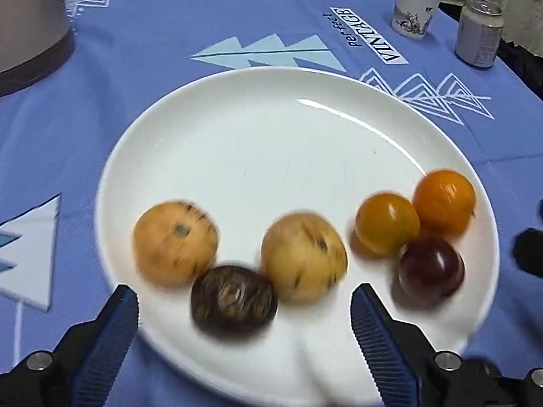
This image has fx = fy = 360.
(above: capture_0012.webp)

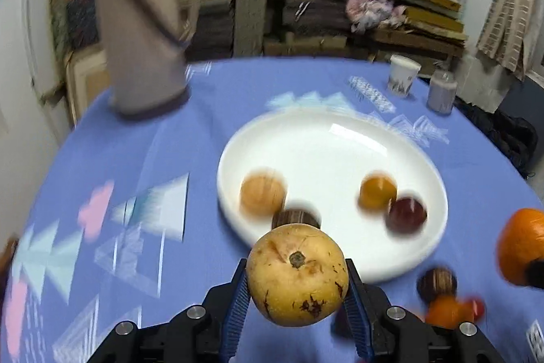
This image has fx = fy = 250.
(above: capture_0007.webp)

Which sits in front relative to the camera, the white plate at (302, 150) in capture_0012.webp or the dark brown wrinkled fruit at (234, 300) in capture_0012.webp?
The dark brown wrinkled fruit

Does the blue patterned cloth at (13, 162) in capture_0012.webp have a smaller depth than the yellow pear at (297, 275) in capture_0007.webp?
No

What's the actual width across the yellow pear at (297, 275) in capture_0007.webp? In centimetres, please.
4.1 centimetres

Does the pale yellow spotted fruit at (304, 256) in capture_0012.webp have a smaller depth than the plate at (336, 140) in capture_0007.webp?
Yes

